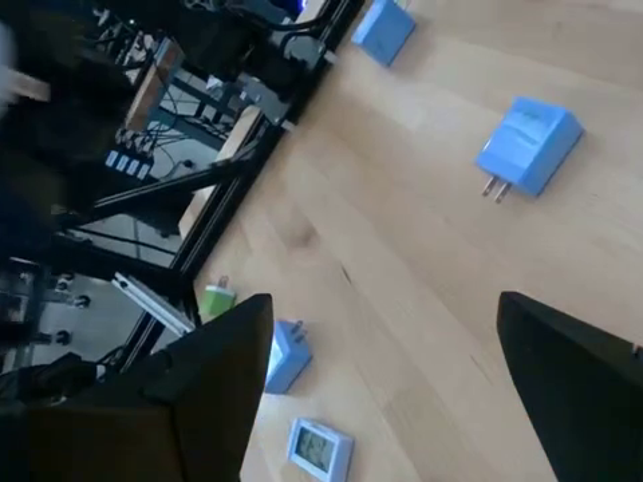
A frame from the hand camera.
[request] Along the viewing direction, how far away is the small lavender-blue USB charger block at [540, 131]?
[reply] Roughly 0.280 m.
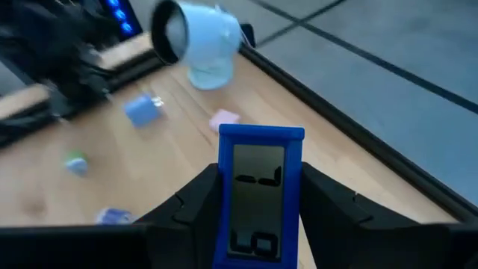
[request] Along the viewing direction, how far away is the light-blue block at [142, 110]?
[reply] Roughly 0.465 m.
